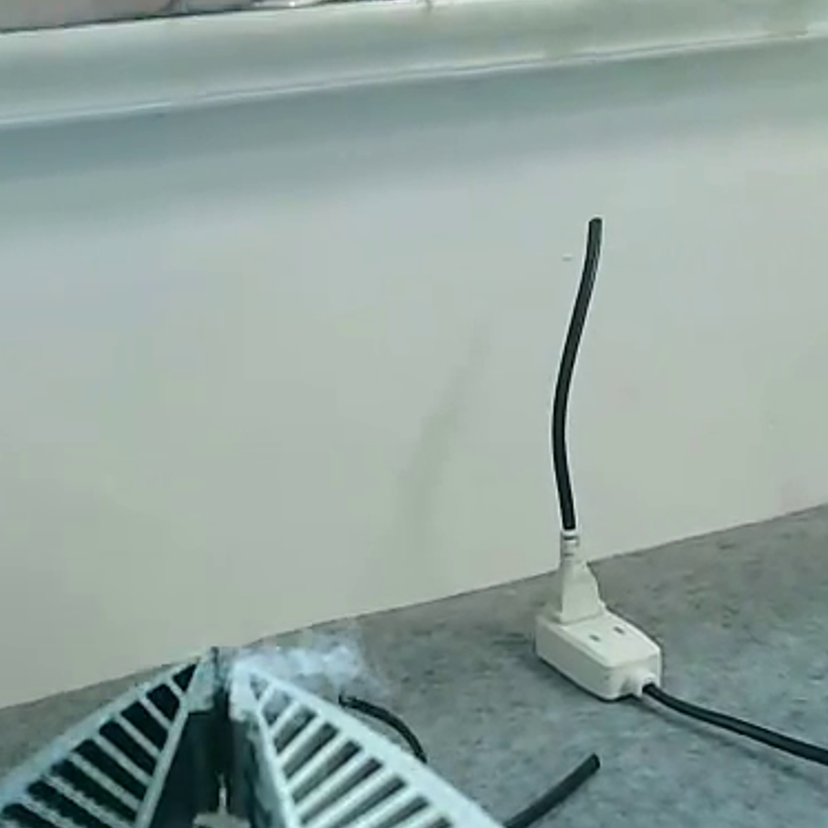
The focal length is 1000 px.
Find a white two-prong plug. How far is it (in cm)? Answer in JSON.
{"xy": [583, 643], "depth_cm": 43.3}
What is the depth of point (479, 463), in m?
0.52
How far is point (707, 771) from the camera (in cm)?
35.8
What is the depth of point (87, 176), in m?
0.41
